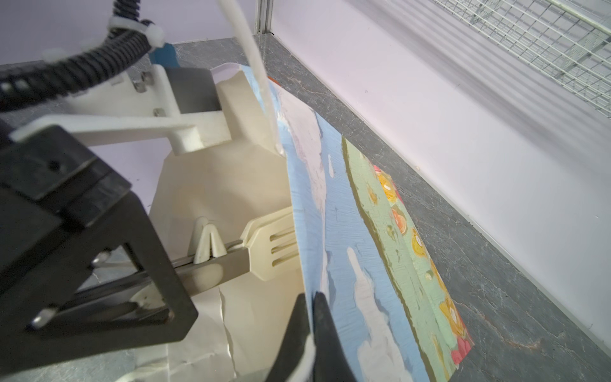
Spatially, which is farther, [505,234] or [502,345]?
[505,234]

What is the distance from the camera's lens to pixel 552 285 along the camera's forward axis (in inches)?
16.71

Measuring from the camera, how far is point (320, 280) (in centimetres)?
7.2

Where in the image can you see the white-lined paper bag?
[344,271]

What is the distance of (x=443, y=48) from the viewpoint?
1.319 ft

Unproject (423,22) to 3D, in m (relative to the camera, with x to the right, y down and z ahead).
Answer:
(0.217, -0.287, 0.408)

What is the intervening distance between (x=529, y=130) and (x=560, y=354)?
13.81 inches

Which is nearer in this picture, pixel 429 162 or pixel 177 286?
pixel 177 286

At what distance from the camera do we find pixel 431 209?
1.449 ft

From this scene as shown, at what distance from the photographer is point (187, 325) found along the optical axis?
4.51 inches

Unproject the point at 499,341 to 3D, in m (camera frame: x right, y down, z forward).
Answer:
(0.298, 0.231, 0.334)

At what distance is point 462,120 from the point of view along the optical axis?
0.42 m

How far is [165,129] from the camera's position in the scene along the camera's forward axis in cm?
9.7

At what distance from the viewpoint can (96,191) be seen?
0.07 meters

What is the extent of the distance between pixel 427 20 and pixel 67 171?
0.53 m

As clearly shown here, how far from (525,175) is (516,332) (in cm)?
25.2

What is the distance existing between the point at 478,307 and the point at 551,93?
338 millimetres

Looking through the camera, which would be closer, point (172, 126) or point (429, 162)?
point (172, 126)
